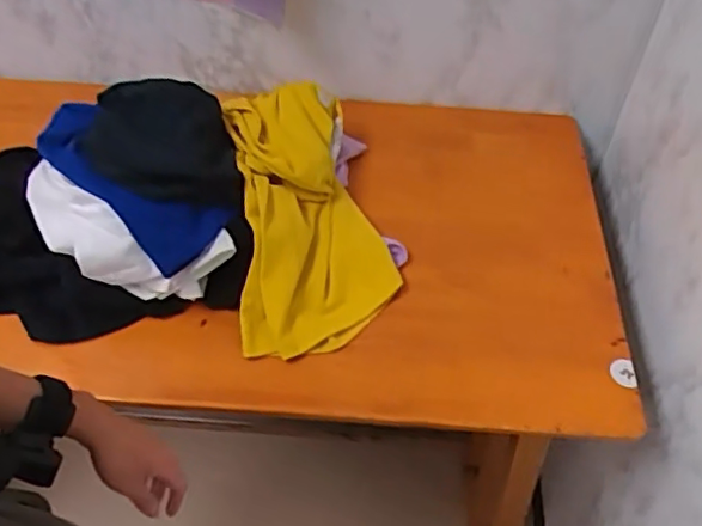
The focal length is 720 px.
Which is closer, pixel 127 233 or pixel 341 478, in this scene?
pixel 127 233

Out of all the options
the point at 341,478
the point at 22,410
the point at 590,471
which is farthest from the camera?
the point at 341,478

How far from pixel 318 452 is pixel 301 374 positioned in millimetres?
639

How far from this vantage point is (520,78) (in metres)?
1.15

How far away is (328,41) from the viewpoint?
3.738ft

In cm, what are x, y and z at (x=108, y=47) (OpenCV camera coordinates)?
(-38.7, -34.4, 114.1)

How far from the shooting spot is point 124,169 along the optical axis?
0.85 meters

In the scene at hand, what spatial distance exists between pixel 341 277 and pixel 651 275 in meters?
0.43

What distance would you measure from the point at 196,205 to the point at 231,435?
0.70 meters

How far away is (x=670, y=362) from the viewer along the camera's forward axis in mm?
925

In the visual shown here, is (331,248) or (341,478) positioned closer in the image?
(331,248)

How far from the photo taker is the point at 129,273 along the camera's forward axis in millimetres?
849

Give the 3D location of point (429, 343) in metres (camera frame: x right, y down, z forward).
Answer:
(0.096, 0.099, 0.874)

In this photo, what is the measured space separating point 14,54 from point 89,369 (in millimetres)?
641

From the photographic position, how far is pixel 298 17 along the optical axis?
1.11 metres

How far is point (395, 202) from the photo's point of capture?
1029 mm

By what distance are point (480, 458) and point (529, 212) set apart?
613mm

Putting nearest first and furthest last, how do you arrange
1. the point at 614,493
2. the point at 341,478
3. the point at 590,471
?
the point at 614,493 → the point at 590,471 → the point at 341,478

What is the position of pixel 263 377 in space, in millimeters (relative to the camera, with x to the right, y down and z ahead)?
(-102, 134, 838)

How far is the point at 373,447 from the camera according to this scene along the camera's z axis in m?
1.43

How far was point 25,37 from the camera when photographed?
45.98 inches

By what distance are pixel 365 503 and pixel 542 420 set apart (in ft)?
2.33

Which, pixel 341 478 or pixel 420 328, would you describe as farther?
pixel 341 478
